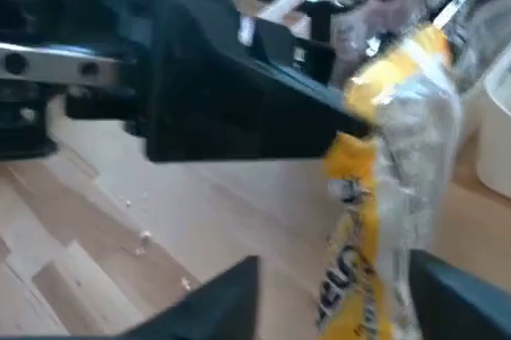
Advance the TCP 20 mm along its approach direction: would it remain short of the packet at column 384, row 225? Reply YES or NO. NO
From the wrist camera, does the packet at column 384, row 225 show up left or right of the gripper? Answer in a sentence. To bring the tool in line with the packet at column 384, row 225, nudge it right.
